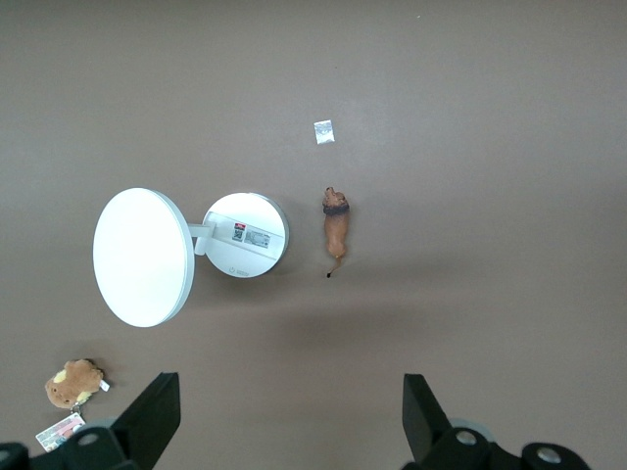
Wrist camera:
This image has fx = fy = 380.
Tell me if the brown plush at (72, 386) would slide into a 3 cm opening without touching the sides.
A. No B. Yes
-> A
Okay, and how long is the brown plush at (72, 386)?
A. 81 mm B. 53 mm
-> A
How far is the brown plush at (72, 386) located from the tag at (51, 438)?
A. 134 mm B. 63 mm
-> A
